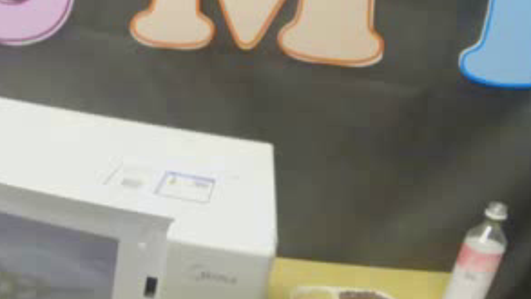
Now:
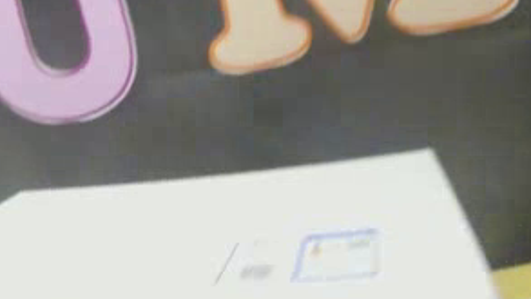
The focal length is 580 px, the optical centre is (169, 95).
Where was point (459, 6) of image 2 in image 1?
[333, 48]
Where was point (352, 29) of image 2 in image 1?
[246, 39]
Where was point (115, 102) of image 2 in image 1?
[40, 37]
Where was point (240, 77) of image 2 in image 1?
[148, 48]
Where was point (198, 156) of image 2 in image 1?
[88, 101]
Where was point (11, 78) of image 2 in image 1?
out of view
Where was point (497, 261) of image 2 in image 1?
[297, 248]
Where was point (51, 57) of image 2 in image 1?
out of view
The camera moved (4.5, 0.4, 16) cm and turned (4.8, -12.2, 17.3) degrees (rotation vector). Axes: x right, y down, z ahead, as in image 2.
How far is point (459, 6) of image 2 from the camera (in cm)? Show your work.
In image 1: (333, 48)
Lens distortion: too large to triangulate
Depth ≈ 59.6 cm
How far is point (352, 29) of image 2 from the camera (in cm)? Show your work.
In image 1: (246, 39)
Lens distortion: too large to triangulate
Depth ≈ 63.6 cm
